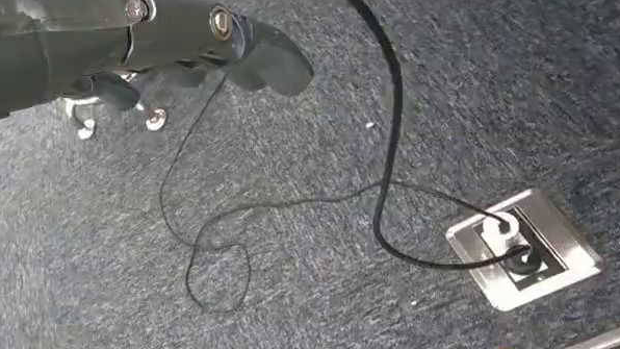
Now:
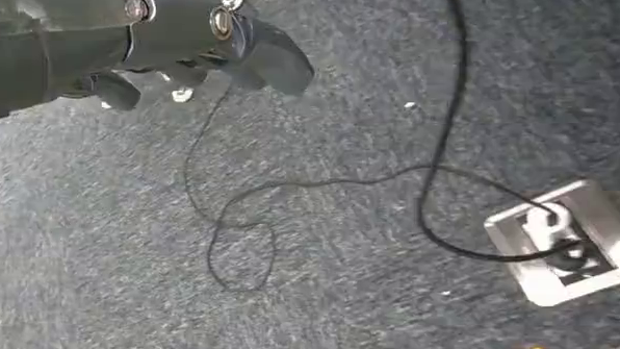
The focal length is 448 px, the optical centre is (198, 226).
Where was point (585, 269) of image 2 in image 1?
[539, 272]
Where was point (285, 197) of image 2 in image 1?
[258, 218]
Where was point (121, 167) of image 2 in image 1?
[98, 195]
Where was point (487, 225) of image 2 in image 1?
[448, 236]
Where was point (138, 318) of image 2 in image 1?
[121, 344]
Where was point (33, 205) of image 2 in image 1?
[13, 238]
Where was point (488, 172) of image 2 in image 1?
[445, 185]
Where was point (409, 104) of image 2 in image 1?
[369, 124]
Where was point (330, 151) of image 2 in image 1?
[298, 172]
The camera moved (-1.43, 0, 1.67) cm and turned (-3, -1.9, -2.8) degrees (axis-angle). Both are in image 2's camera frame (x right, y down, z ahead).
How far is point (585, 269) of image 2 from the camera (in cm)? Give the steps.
Same point in image 1: (539, 272)
Lens distortion: too large to triangulate
Depth by eye: about 46.7 cm
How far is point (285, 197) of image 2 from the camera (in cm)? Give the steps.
Same point in image 1: (258, 218)
Lens distortion: small
With the camera's turn undone = (258, 218) rotated by (3, 1.9, 2.8) degrees = (274, 198)
Parallax in x = 274 - 285 = -11 px
Pixels from centre = 274 - 198 = 76 px
Depth = (focal length * move right - pixels from centre * move ahead) / parallax = (448 * (-1.43) - 76 * 1.67) / (-11) = (-640.64 - 126.92) / (-11) = -767.56 / (-11) = 69.8 cm
